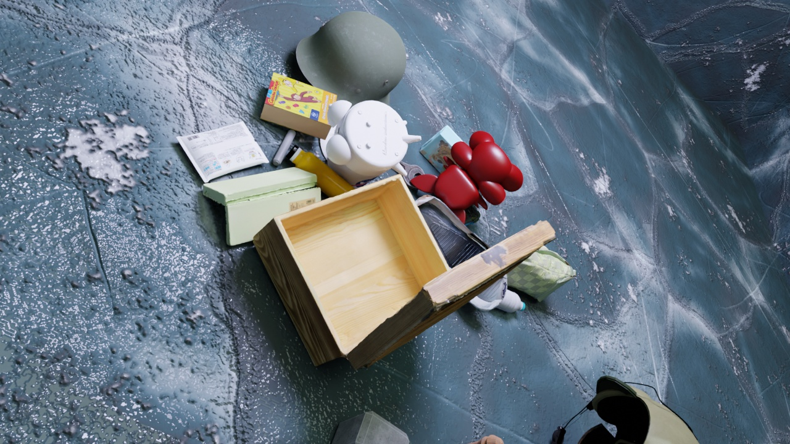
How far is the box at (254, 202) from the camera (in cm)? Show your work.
Opposite edges: (205, 196), (316, 176)
True size ~ 18.7 cm
Size in the image = sqrt((316 - 205)**2 + (196 - 176)**2) = 113 px
Focal length ~ 570 px
Distance = focal length * true size / size in the image = 570 * 18.7 / 113 = 94.3 cm
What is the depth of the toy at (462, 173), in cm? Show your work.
Opposite edges: (420, 191), (489, 133)
True size ~ 19.0 cm
Size in the image = sqrt((489 - 420)**2 + (191 - 133)**2) = 90 px
Distance = focal length * true size / size in the image = 570 * 19.0 / 90 = 120.3 cm
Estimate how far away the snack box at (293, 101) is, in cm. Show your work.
Opposite edges: (263, 105), (330, 127)
True size ~ 13.3 cm
Size in the image = sqrt((330 - 263)**2 + (127 - 105)**2) = 71 px
Distance = focal length * true size / size in the image = 570 * 13.3 / 71 = 106.8 cm
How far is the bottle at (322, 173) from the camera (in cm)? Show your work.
Opposite edges: (290, 149), (343, 193)
True size ~ 12.5 cm
Size in the image = sqrt((343 - 290)**2 + (193 - 149)**2) = 69 px
Distance = focal length * true size / size in the image = 570 * 12.5 / 69 = 103.3 cm
